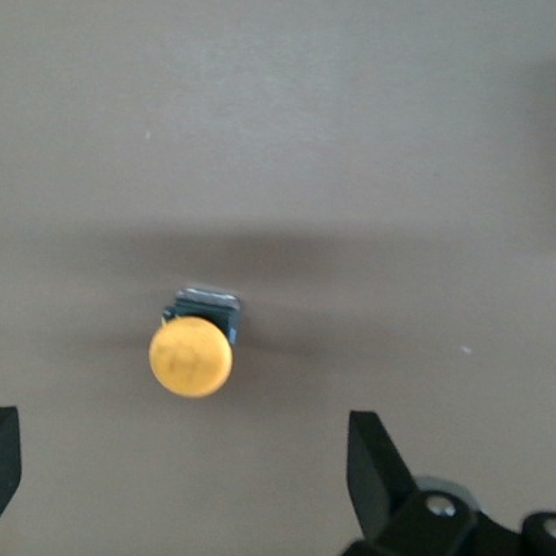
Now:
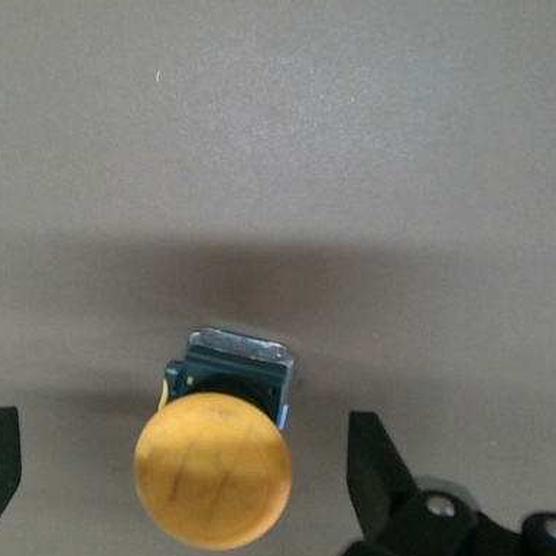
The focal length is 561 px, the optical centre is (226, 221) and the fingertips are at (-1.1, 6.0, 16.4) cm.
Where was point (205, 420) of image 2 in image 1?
[185, 330]
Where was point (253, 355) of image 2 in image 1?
[215, 303]
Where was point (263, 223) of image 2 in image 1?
[219, 222]
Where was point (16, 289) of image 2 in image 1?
[65, 271]
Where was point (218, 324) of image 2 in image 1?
[194, 285]
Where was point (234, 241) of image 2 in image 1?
[201, 234]
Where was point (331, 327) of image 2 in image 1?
[264, 284]
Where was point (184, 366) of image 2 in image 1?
[174, 309]
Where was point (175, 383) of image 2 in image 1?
[169, 317]
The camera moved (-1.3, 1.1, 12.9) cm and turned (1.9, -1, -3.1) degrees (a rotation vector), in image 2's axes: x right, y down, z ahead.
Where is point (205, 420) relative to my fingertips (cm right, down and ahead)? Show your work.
Match in image 1: (185, 330)
Lens distortion: small
Without the rotation = (185, 330) rotated by (-1.9, 1, 3.1) degrees = (188, 347)
Disparity in y = 347 - 420 = -73 px
Pixels from centre = 347 - 221 = 126 px
Depth = (focal length * move down - pixels from centre * move ahead) / disparity = (561 * 1.1 - 126 * 12.9) / (-73) = (617.1 - 1625.4) / (-73) = -1008.3 / (-73) = 13.8 cm
Right of the camera = (x - centre x) * depth / focal length = (205 - 226) * 13.8 / 561 = -0.5 cm
Down from the camera = (y - centre y) * depth / focal length = (420 - 221) * 13.8 / 561 = 4.9 cm
Offset = (right, down, depth) - fingertips = (-0.5, 4.9, 13.8) - (-1.1, 6.0, 16.4) = (0.6, -1.1, -2.6) cm
Would the fingertips close on that exact spot? maybe
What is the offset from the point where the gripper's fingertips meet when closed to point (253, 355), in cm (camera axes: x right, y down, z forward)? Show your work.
Match in image 1: (215, 303)
Lens distortion: small
Without the rotation = (215, 303) rotated by (-1.9, 1, 3.1) degrees = (220, 322)
Disparity in x = 220 - 253 = -33 px
Pixels from centre = 220 - 226 = -6 px
Depth = (focal length * move right - pixels from centre * move ahead) / disparity = (561 * (-1.3) - (-6) * 12.9) / (-33) = (-729.3 - (-77.4)) / (-33) = -651.9 / (-33) = 19.8 cm
Right of the camera = (x - centre x) * depth / focal length = (253 - 226) * 19.8 / 561 = 1.0 cm
Down from the camera = (y - centre y) * depth / focal length = (355 - 221) * 19.8 / 561 = 4.7 cm
Offset = (right, down, depth) - fingertips = (1.0, 4.7, 19.8) - (-1.1, 6.0, 16.4) = (2.1, -1.3, 3.4) cm
Would the fingertips close on that exact spot? no
